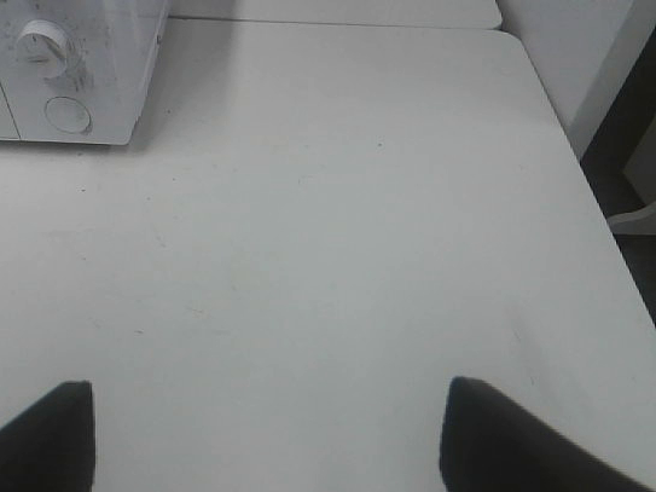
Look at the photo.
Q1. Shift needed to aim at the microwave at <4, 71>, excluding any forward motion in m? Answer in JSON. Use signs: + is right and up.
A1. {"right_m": -0.195, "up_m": 0.045}

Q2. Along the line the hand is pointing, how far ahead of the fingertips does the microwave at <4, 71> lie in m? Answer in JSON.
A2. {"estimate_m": 0.392}

